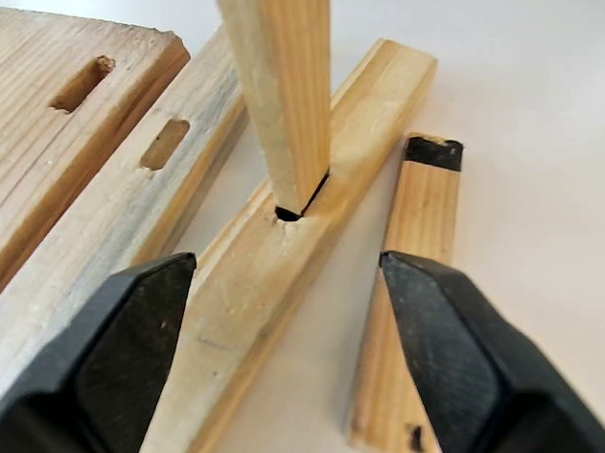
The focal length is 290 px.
The depth at the crossbar @ (280, 81) is 7.2 cm.
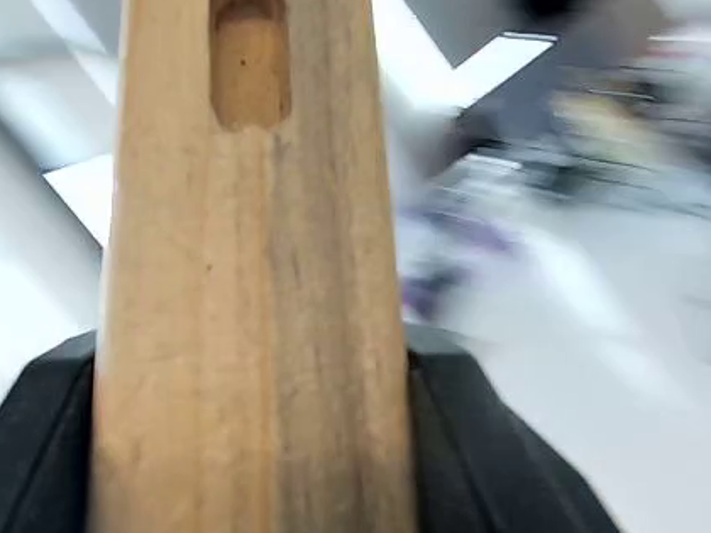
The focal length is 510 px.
The depth at point (325, 488) is 6.4 cm.
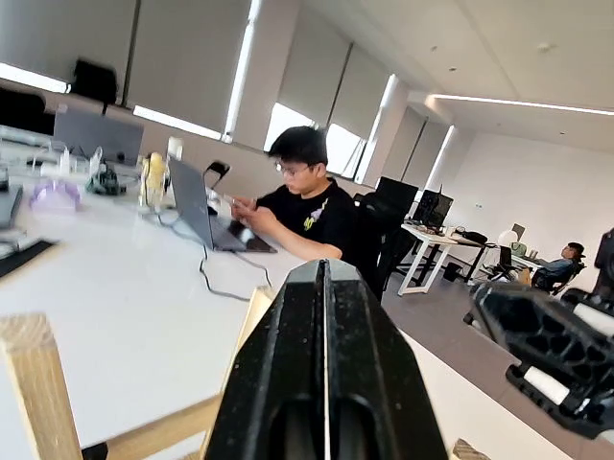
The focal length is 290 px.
The depth at point (295, 272) is 8.4 cm.
